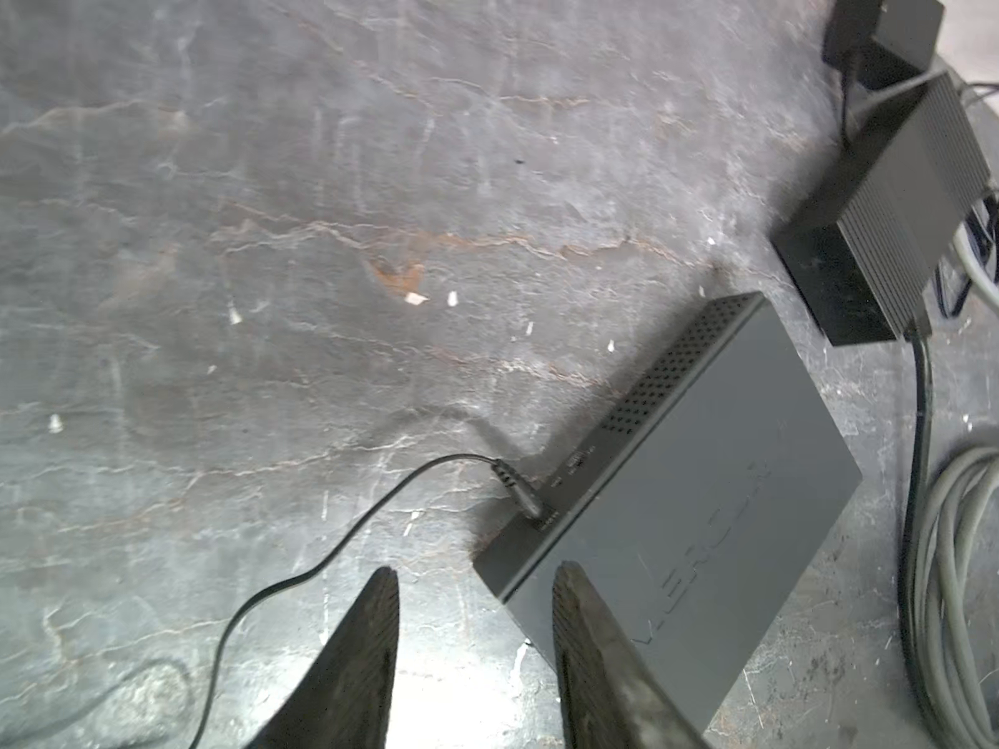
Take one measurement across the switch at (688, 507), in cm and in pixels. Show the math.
Real size ≈ 10.9 cm
Endpoints: (597, 425), (786, 597)
Size in the image = √((786 - 597)² + (597 - 425)²) = 256 px
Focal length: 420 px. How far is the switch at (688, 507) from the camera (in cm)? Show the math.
Distance = focal length × real size / size in the image = 420 × 10.9 / 256 = 17.9 cm
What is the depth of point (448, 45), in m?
0.162
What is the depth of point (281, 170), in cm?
14.0
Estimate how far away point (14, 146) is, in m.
0.117
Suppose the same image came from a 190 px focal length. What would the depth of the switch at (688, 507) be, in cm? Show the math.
Distance = focal length × real size / size in the image = 190 × 10.9 / 256 = 8.1 cm
